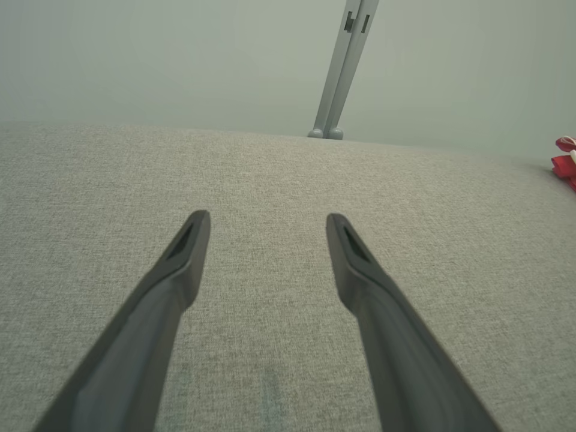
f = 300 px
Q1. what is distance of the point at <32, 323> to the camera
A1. 14.8 cm

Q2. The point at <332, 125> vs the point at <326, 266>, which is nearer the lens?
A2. the point at <326, 266>

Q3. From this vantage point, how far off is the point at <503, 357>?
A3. 19.9 cm

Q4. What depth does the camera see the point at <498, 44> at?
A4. 70.2 cm

